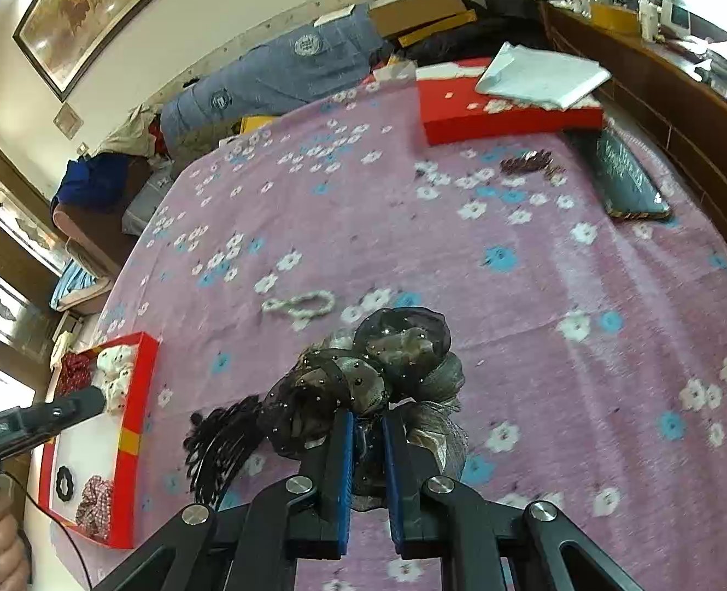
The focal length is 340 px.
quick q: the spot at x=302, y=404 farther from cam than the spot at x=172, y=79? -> No
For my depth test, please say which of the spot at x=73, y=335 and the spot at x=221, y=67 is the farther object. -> The spot at x=73, y=335
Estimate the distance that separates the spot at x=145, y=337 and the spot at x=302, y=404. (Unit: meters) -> 0.328 m
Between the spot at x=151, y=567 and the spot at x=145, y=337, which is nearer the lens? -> The spot at x=151, y=567
